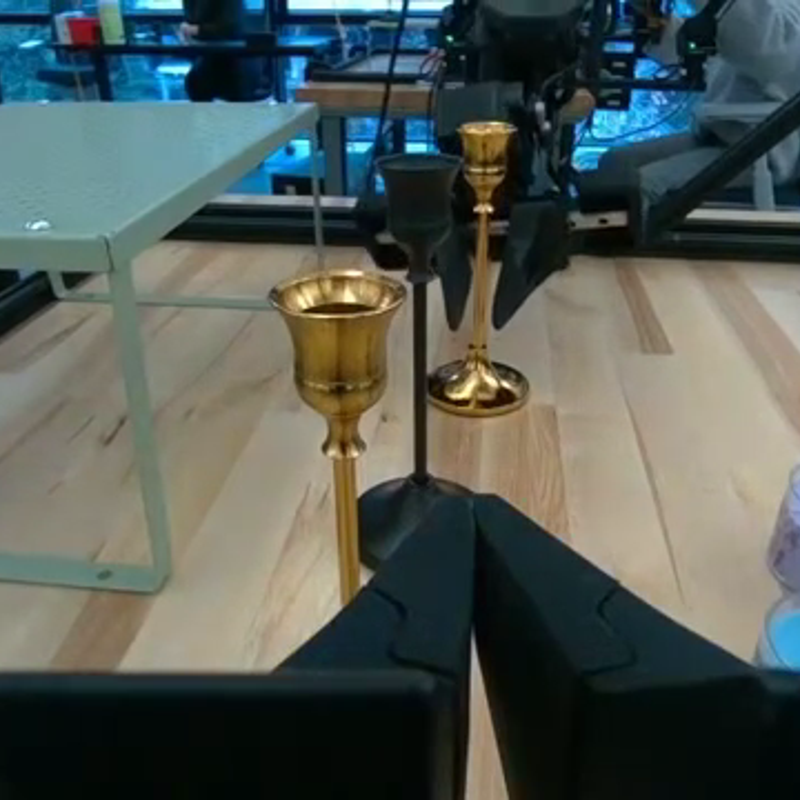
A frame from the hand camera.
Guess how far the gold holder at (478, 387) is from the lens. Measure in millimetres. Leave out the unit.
457

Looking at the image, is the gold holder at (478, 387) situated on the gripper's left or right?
right

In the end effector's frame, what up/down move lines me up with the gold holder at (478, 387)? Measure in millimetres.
down: 89

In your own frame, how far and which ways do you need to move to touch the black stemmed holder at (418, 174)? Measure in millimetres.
left: 6 / up: 46 / forward: 182

